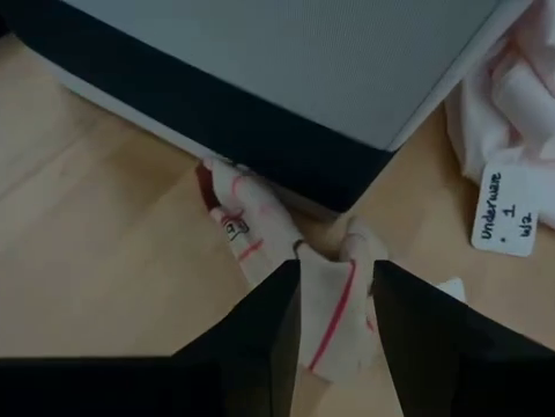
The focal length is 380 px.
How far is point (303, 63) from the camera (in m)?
0.11
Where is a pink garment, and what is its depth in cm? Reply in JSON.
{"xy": [552, 104], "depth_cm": 21.8}
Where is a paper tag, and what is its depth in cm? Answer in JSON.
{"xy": [503, 233], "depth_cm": 21.8}
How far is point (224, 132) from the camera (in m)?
0.17
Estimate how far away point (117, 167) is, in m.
0.22
